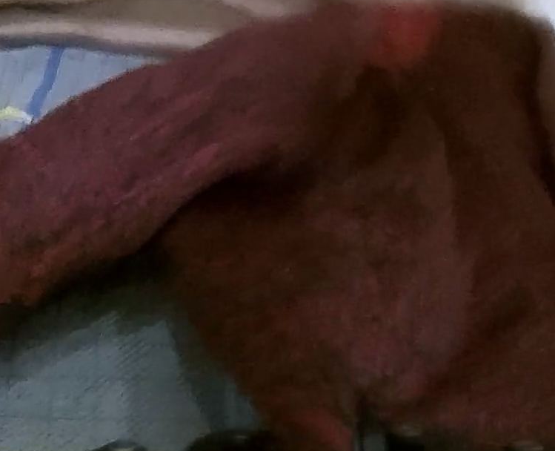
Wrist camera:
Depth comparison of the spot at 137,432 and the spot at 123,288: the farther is the spot at 123,288.
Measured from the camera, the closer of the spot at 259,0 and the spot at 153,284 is the spot at 153,284.
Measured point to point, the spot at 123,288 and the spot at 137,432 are 6 cm apart.
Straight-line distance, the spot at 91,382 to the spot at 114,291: 4 cm.
